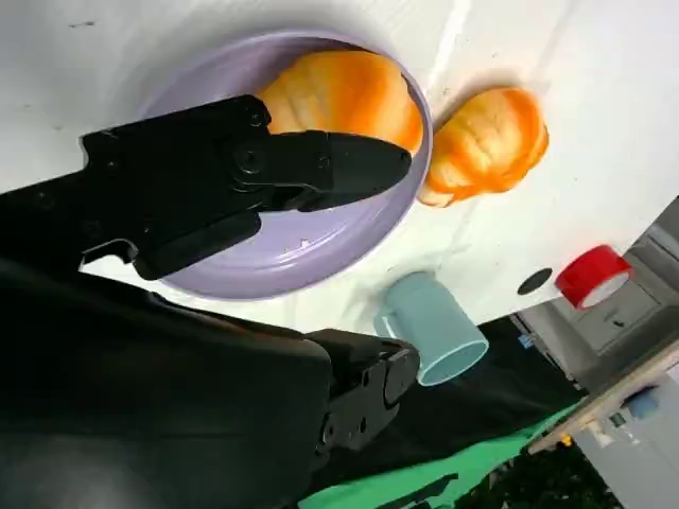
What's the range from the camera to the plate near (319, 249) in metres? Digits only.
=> 0.321
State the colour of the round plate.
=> light purple
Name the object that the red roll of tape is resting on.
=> the white table
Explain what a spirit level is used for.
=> A spirit level is used to check whether a surface is perfectly horizontal or vertical.
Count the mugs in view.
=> There is one mug.
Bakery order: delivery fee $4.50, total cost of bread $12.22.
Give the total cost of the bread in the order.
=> $12.22
